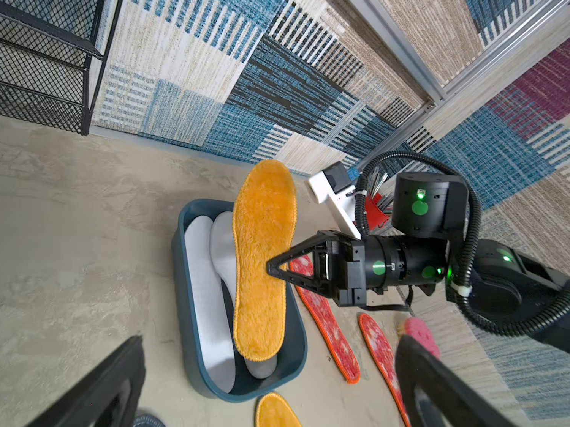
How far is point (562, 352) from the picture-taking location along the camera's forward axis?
57.3 centimetres

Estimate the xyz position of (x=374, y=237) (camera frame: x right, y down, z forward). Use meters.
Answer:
(0.103, 0.025, 0.306)

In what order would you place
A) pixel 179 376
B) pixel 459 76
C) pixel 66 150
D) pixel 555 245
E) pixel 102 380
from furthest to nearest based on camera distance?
1. pixel 459 76
2. pixel 555 245
3. pixel 66 150
4. pixel 179 376
5. pixel 102 380

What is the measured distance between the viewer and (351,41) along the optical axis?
1.633 ft

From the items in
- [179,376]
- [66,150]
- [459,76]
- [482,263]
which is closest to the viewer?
[482,263]

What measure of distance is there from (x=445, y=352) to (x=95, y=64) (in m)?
0.95

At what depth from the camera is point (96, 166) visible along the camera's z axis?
0.36 m

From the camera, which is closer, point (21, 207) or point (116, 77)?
point (21, 207)

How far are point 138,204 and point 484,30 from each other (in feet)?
2.69

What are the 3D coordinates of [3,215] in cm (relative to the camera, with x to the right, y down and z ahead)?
(-31.0, 0.2, 26.4)

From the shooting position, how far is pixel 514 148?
2.097 ft

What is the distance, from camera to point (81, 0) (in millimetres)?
286

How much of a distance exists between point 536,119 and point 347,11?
0.52 metres

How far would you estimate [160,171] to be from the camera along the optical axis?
0.43 metres

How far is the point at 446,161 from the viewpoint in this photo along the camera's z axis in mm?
735

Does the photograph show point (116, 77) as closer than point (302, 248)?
No

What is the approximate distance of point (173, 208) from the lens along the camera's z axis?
411mm

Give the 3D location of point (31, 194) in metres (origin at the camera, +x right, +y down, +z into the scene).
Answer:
(-0.306, -0.021, 0.291)

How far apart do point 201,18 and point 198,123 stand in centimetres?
18.1

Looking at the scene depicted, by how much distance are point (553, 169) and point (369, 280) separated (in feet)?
2.01

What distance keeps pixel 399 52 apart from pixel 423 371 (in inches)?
23.57

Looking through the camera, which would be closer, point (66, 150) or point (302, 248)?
point (302, 248)

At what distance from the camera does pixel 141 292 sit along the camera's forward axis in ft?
1.04
